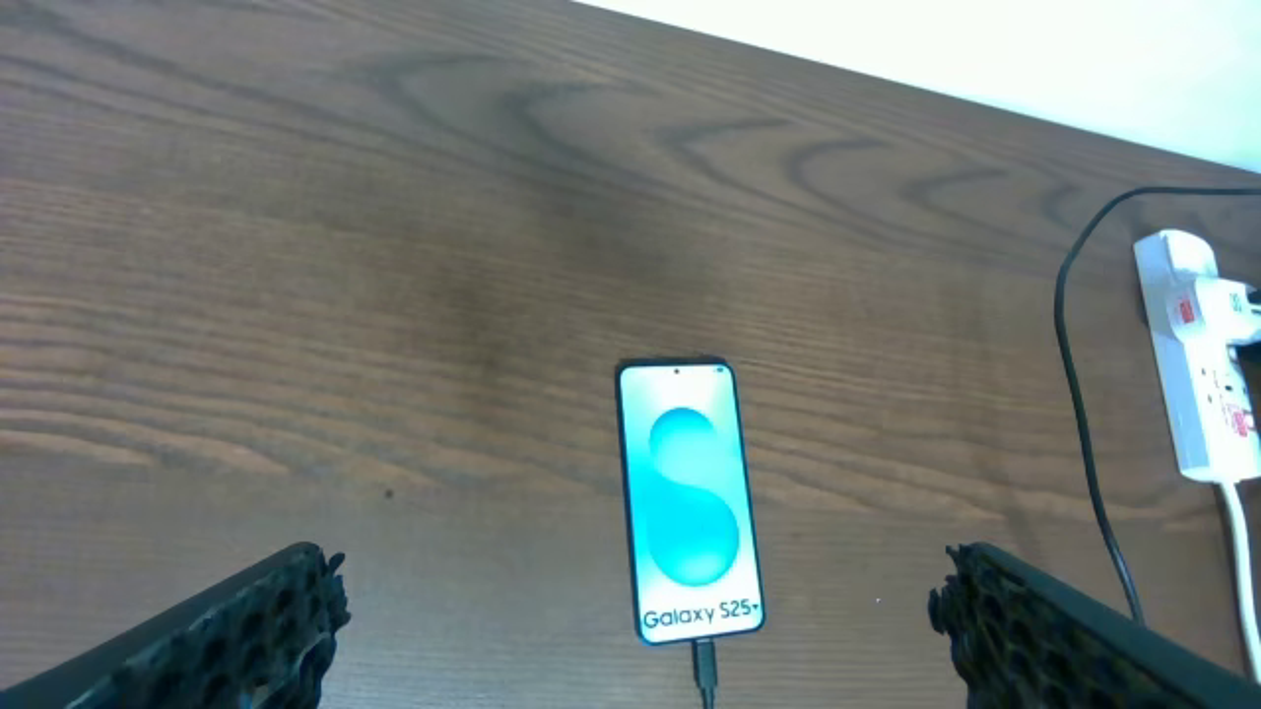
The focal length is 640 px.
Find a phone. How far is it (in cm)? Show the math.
Location: (684, 471)
Edge pixels: (673, 358), (703, 636)
Span in the image = sqrt((703 - 673)**2 + (636 - 358)**2) = 280 px
Real span ~ 16.0 cm
Depth = focal length * real span / span in the image = 640 * 16.0 / 280 = 36.6 cm
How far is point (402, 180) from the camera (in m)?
0.387
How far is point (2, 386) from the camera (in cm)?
30.4
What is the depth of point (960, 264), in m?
0.489
